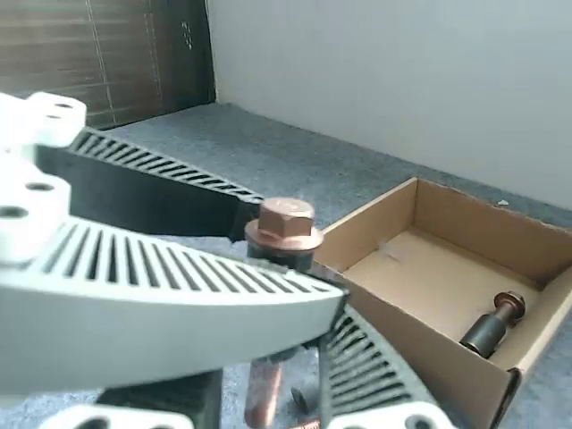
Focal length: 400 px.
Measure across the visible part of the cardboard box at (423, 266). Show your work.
Real size ~ 15.2 cm
Edge pixels: (346, 217), (546, 344)
Size in the image = sqrt((546 - 346)**2 + (344 - 217)**2) = 237 px
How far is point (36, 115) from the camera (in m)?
0.10
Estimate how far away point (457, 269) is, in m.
0.33
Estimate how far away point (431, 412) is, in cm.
7.3
